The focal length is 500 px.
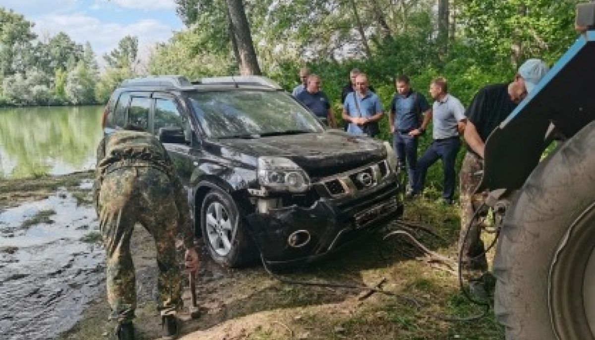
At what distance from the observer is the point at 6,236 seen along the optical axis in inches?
258

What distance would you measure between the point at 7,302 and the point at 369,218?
338cm

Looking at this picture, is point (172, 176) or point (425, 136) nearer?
point (172, 176)

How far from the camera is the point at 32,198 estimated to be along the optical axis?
8.90 metres

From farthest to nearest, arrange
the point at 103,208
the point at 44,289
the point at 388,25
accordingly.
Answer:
the point at 388,25
the point at 44,289
the point at 103,208

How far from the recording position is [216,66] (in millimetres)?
30469

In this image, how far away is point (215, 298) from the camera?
4.20 metres

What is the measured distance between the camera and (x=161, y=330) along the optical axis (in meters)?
3.76

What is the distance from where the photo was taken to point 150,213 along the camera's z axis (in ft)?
11.6

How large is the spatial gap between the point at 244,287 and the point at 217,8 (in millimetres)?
16382

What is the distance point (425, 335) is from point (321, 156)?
173cm

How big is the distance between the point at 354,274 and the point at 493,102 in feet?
6.30

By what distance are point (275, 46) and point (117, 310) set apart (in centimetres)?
1811

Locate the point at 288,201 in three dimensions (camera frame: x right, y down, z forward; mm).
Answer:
(-79, 271, 4281)

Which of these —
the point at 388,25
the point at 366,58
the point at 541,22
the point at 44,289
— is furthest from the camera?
the point at 388,25

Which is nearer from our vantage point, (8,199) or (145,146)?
(145,146)

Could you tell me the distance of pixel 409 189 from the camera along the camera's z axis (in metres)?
7.28

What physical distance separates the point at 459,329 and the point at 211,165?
2605mm

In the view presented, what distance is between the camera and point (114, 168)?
11.5ft

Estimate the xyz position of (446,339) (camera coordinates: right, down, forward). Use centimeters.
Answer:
(102, 116, 340)

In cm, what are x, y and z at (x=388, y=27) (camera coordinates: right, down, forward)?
(389, -609, 2116)

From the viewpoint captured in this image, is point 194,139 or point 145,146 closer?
point 145,146

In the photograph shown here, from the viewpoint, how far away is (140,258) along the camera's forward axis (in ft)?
17.5
